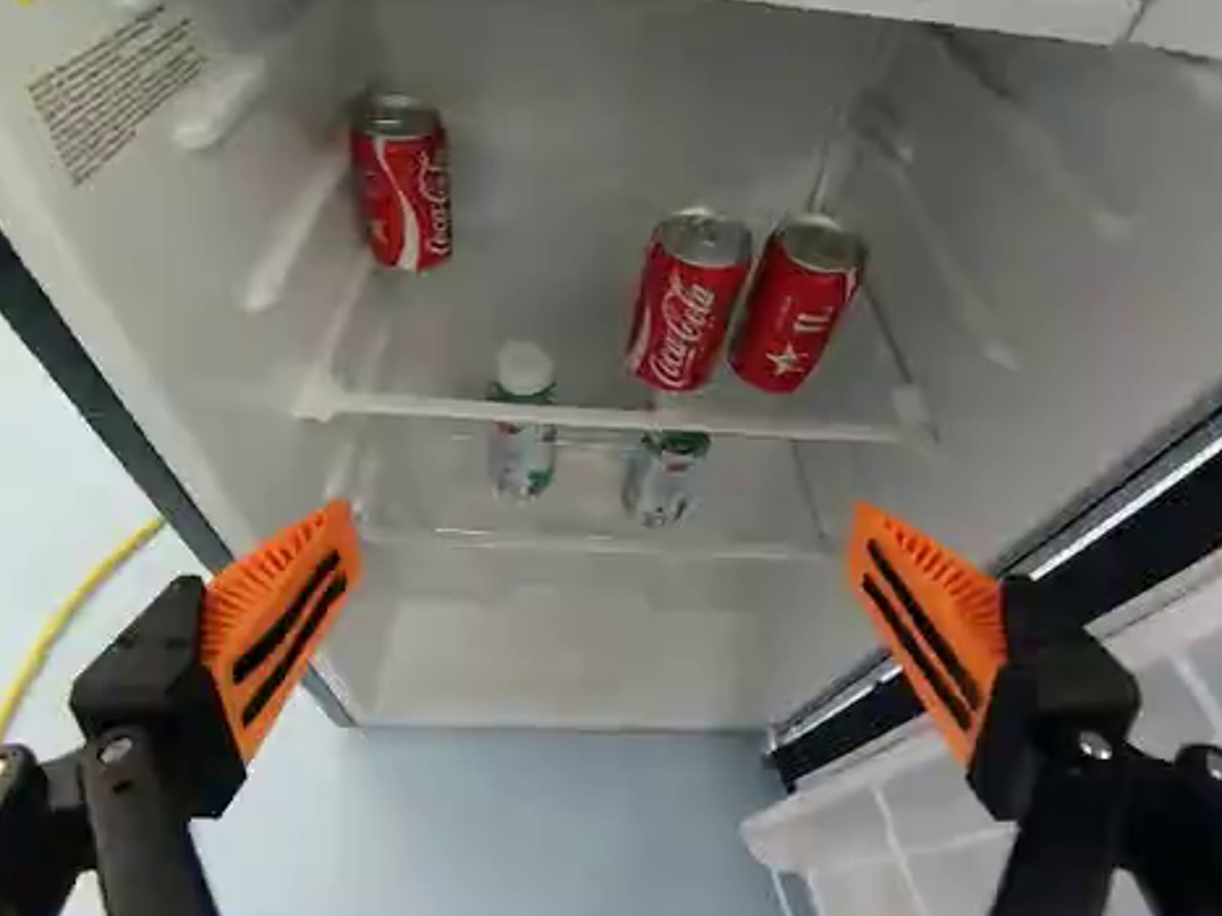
estimated depth of the red can at (684, 302):
348 mm
object width the red can at (684, 302):
55 mm
the greenish can at (668, 475) depth:
484 mm
real length of the red can at (684, 302):
111 mm
camera-to-small bottle distance:
509 mm
